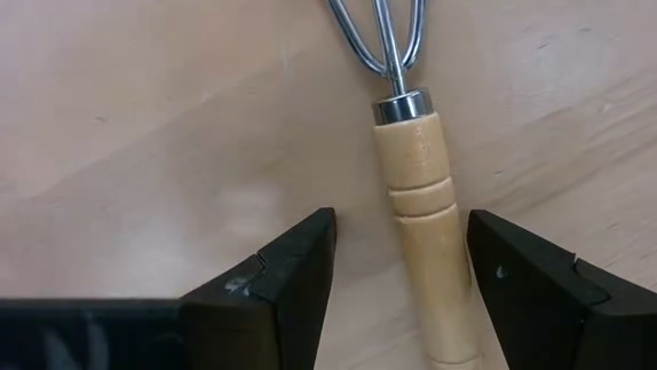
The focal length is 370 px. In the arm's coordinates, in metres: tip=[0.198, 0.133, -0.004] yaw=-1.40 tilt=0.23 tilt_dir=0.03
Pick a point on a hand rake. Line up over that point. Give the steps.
Hand rake: at (414, 175)
Spot straight below the gripper: (403, 231)
Gap right in the picture: about 0.001 m
Gap up in the picture: about 0.018 m
Picture right, in the arm's axes = (cos(yaw), sin(yaw)) = (cos(-1.40), sin(-1.40)) = (0.170, -0.985)
Picture up, in the arm's axes = (-sin(yaw), cos(yaw)) = (0.985, 0.170)
Move = gap right * picture right + gap up * picture up = 0.001 * (0.170, -0.985) + 0.018 * (0.985, 0.170) = (0.018, 0.002) m
New position = tip + move = (0.198, 0.133) + (0.018, 0.002) = (0.216, 0.135) m
Distance to move = sqrt(0.018^2 + 0.002^2) = 0.018 m
Already lined up (within 0.02 m)? 0.018 < 0.02, so yes
